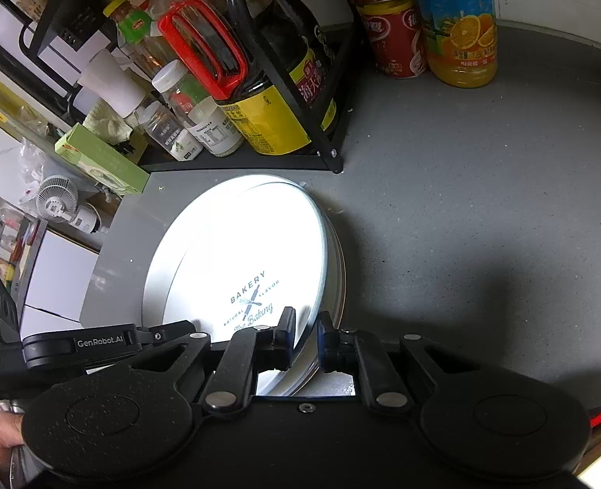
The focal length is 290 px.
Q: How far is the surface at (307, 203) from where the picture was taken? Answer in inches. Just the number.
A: 6.7
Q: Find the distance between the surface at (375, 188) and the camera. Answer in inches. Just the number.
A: 9.8
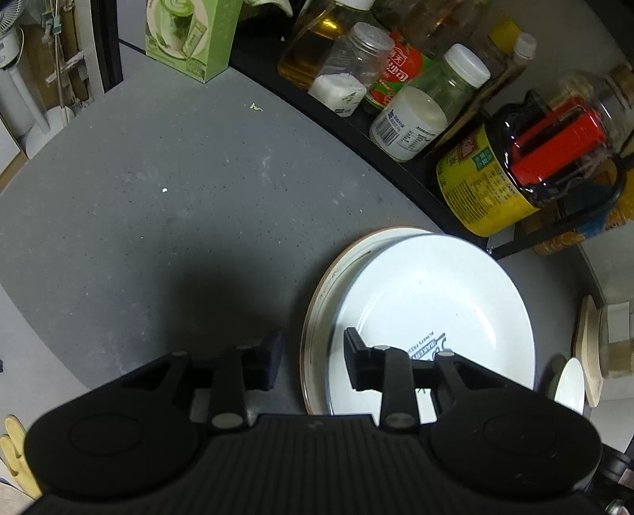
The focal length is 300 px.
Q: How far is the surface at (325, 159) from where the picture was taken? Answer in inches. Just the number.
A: 10.2
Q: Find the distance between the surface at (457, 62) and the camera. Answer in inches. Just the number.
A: 6.6
